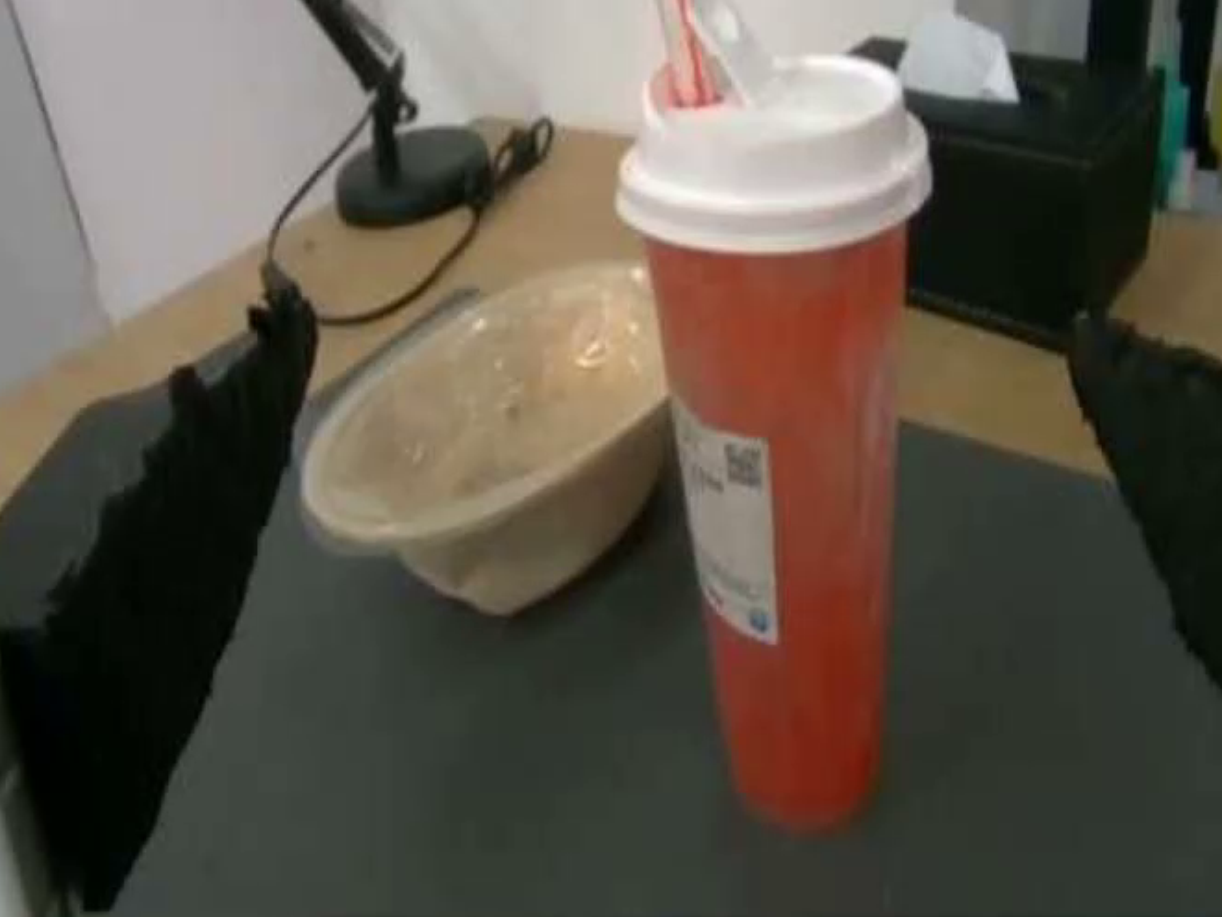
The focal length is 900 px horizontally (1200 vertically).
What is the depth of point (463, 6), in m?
1.011
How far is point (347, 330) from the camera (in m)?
0.641
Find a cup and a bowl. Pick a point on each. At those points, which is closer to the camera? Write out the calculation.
Cup: pixel (780, 445), depth: about 25.2 cm
Bowl: pixel (502, 427), depth: about 47.3 cm
Compare the depths: 25.2 < 47.3
Closer: cup
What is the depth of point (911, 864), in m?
0.302
